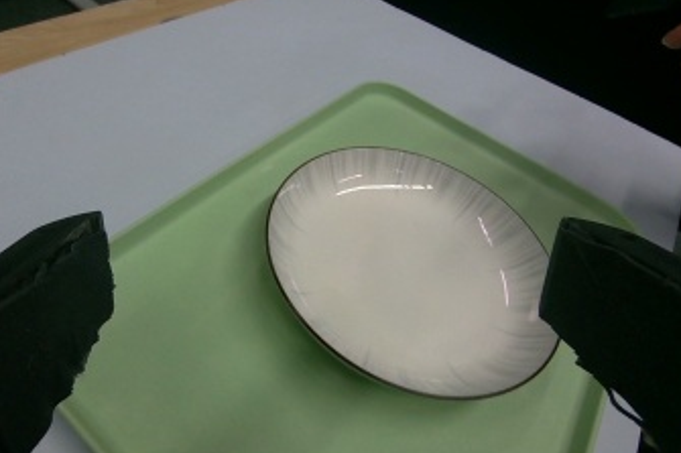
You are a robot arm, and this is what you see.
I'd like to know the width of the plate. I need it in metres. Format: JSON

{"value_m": 0.178}

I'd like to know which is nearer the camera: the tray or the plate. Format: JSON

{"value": "tray"}

